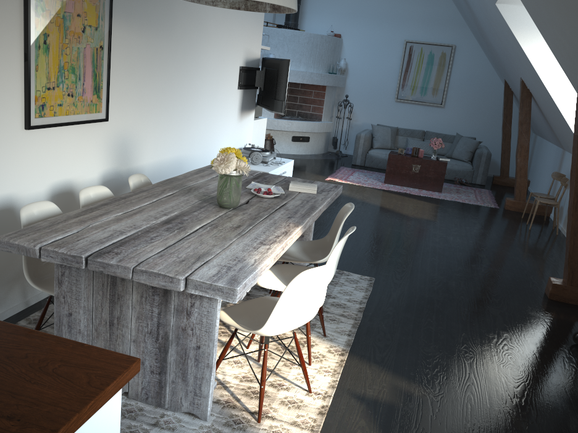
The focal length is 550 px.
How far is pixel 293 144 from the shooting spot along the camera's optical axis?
10766 millimetres

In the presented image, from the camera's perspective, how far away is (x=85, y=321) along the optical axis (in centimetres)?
263

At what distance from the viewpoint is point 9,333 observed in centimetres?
138

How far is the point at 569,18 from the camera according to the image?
12.4ft

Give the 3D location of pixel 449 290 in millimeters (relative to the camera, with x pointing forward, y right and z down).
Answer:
(4597, 1338, 622)

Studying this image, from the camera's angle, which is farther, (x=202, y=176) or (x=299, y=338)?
(x=202, y=176)

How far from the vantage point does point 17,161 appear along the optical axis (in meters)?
3.14

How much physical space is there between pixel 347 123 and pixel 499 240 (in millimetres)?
5562

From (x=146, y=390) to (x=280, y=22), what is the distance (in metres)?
10.0

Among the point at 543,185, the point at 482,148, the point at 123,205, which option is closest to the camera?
the point at 123,205

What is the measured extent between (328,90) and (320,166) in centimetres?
207

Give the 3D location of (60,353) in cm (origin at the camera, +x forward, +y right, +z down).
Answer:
(133, -56, 33)

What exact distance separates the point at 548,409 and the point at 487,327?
99 cm

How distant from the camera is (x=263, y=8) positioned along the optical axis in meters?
3.38

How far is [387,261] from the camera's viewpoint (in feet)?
16.8

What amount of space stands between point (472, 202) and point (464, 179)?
158 cm

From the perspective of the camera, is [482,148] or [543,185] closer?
[543,185]

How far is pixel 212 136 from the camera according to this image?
19.2 feet

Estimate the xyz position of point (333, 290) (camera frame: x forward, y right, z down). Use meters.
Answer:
(4.29, 0.35, 0.58)

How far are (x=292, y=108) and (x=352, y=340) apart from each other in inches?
323

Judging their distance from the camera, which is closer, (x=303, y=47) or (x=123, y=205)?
(x=123, y=205)

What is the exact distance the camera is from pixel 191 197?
3447 mm

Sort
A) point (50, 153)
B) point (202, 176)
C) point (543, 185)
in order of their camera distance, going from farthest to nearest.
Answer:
point (543, 185), point (202, 176), point (50, 153)
